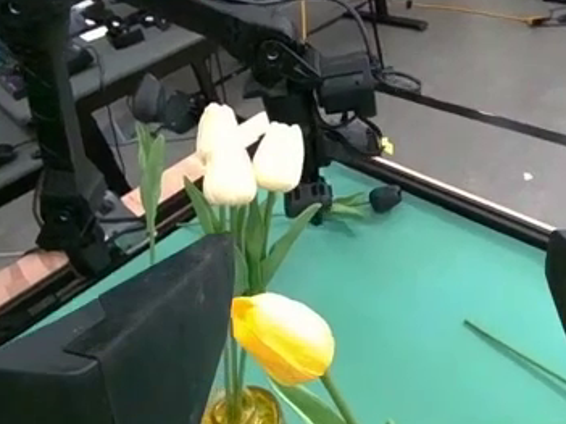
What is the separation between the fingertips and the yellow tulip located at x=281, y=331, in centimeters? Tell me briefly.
Close to 11.8 cm.
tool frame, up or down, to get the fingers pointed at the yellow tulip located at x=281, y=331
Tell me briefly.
Shift down.
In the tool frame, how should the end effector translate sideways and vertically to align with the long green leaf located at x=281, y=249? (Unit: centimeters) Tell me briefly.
It's 6.2 cm to the left and 13.3 cm down.
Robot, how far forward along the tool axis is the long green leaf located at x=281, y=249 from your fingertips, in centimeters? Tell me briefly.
23.0 cm or so.
